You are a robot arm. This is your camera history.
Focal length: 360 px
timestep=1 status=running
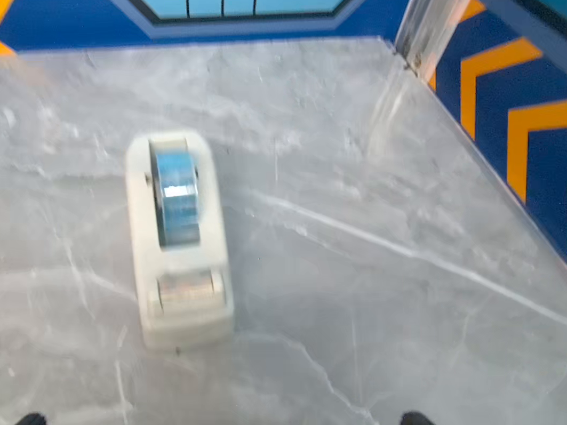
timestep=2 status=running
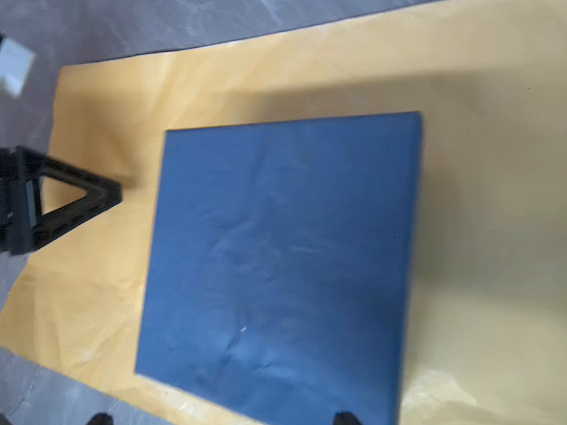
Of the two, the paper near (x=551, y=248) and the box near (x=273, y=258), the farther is the paper.
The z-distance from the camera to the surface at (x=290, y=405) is 157 millimeters.
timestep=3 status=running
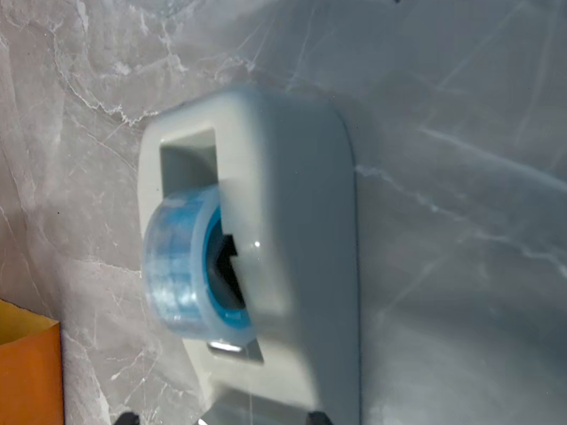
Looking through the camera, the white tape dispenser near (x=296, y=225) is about 100 millimeters away.
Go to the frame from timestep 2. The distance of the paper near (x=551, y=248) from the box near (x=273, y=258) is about 137 millimeters.
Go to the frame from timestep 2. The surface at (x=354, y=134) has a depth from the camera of 170 millimeters.
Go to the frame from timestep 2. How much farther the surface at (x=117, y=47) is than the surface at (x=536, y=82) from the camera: 123 millimeters.
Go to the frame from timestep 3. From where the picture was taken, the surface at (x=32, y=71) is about 251 millimeters away.
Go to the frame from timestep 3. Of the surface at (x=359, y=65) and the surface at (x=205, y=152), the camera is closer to the surface at (x=205, y=152).
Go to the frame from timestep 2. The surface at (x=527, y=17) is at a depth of 222 millimeters.
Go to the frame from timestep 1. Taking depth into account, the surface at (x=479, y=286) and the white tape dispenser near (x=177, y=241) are 193 millimeters apart.
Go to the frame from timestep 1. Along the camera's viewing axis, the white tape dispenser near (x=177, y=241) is 190 millimeters out.
